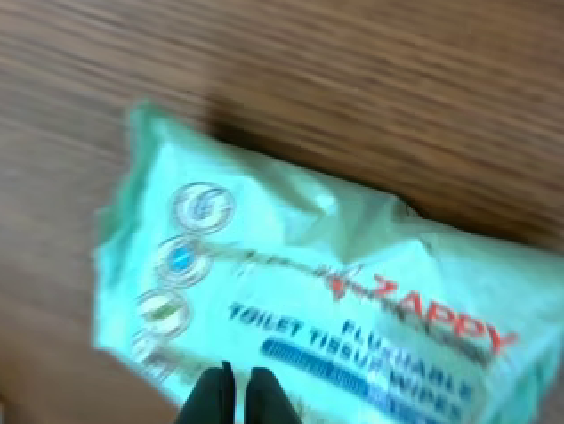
Q1. What's the camera depth reading for the spot at [68, 218]?
A1. around 176 millimeters

Q2. If I'm looking through this camera, how far away is the spot at [536, 271]?
A2. around 131 millimeters

Q3. I'm wondering how far the spot at [467, 389] is from the spot at [536, 271].
A3. around 31 millimeters

